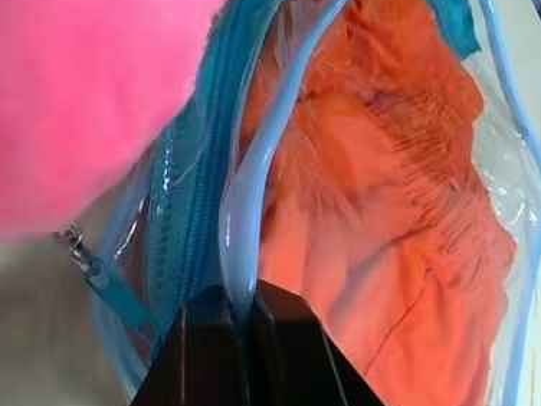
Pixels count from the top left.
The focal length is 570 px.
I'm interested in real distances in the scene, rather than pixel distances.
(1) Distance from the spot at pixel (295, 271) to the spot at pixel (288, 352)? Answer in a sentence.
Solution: The segment joining the spot at pixel (288, 352) and the spot at pixel (295, 271) has a length of 0.052 metres.
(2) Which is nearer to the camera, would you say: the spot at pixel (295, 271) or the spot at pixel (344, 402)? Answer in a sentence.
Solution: The nearer to the camera, of the spot at pixel (295, 271) and the spot at pixel (344, 402), is the spot at pixel (344, 402).
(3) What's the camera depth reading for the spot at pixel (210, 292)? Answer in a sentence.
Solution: In this image, the depth of the spot at pixel (210, 292) is roughly 0.083 metres.
